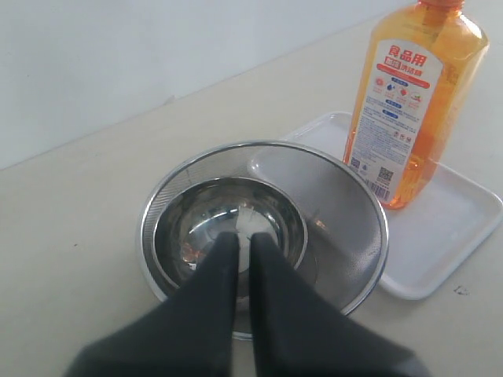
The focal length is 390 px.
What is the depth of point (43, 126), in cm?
51.3
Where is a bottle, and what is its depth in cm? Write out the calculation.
Position in the image: (409, 102)
Endpoints: (361, 76), (455, 117)
Size in pixels = √((455 − 361)² + (117 − 76)²) = 103 px
Physical size ≈ 9.4 cm
Distance = focal length × physical size / size in pixels = 390 × 9.4 / 103 = 35.6 cm
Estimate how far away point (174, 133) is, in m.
0.558
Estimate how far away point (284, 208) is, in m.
0.362
